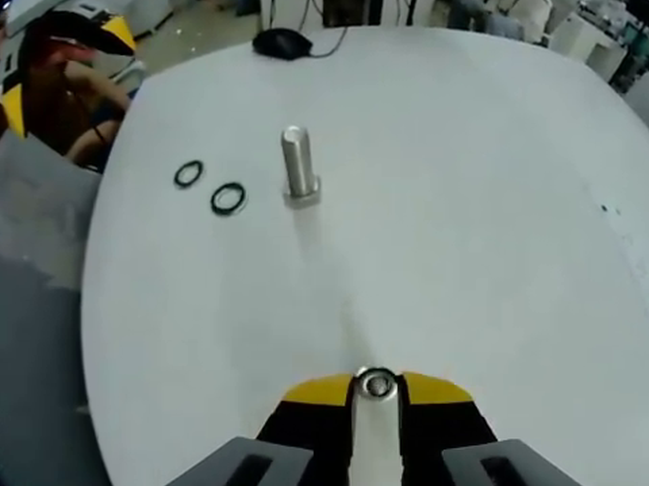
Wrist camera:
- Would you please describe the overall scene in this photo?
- A gripper with black and yellow fingers reaches over a white table with a few pieces of metal hardware and dark rings on it. Some cables and a dark computer mouse are at the far edge, and a cluttered indoor room is visible behind.
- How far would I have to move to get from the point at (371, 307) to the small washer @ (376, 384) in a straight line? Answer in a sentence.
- distance from the point at (371, 307) to the small washer @ (376, 384) is roughly 0.075 metres
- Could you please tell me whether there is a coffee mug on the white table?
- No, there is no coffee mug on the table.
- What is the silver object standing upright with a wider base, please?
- It appears to be a metal bolt standing on its head.
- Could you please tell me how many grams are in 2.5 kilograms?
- 2,500 grams
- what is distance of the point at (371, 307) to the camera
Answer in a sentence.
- Measured from the camera, the point at (371, 307) is 0.194 metres away.
